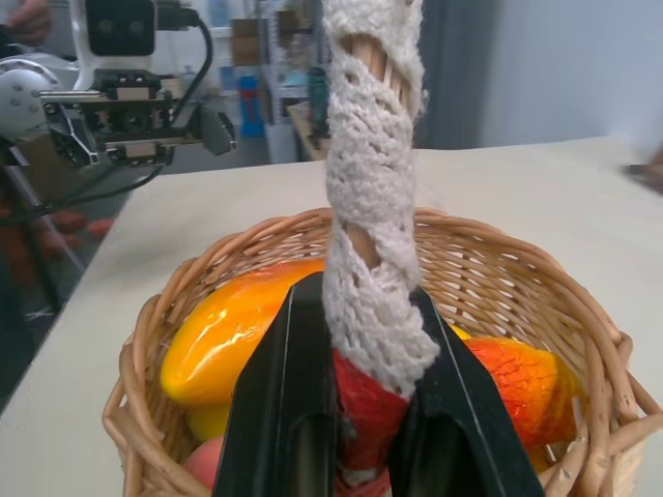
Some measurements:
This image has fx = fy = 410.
Input: Which one is less deep in the scene, the spot at pixel column 333, row 357 or the spot at pixel column 538, row 362?
Output: the spot at pixel column 333, row 357
Input: Quick one: depth of the spot at pixel column 341, row 383?
Output: 6.1 cm
Input: Next, the distance between the spot at pixel column 341, row 383 and the spot at pixel column 239, row 385.
Output: 1.5 cm
Input: From this vantage point, how far off is the spot at pixel column 239, row 385?
Output: 6.2 cm
Input: Checking: how far is the spot at pixel column 121, row 162 from my camera right now?
Output: 25.4 cm
